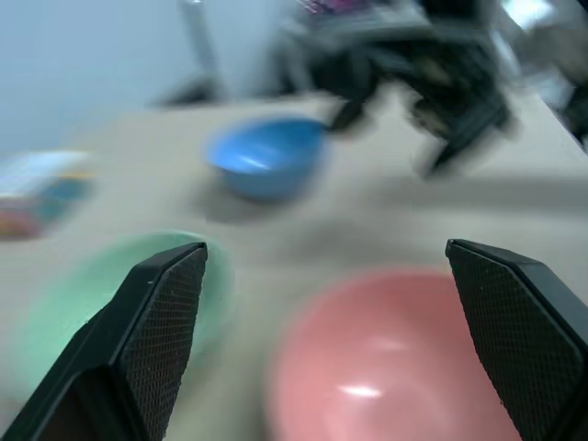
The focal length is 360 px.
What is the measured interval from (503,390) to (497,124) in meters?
0.195

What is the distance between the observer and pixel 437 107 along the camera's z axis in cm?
24.4

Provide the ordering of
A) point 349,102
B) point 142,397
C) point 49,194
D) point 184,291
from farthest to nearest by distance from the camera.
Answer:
point 49,194 > point 349,102 > point 184,291 > point 142,397

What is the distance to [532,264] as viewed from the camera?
0.245 ft

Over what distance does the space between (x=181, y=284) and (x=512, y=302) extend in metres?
0.070

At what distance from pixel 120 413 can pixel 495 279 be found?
7.8cm

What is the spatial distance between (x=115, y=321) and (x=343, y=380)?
0.622 ft

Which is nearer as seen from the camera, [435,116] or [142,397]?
[142,397]

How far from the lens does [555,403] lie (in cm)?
6.1

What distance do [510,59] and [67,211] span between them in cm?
49.1

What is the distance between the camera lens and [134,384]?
60 millimetres

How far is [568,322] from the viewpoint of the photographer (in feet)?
0.198

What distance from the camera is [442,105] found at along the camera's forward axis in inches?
9.47

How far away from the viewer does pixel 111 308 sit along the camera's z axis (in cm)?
6.5

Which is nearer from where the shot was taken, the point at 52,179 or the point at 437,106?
the point at 437,106

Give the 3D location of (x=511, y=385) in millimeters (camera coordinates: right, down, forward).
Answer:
(44, 33, 73)

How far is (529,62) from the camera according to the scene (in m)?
0.252

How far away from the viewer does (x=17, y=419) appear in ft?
0.171

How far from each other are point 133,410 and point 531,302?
0.074 metres

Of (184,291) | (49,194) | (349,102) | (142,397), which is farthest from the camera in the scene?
(49,194)

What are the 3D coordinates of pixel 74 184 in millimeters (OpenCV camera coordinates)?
(-282, -49, 463)

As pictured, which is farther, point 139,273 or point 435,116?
point 435,116

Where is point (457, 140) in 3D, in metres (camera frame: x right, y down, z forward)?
(0.101, -0.050, 0.221)
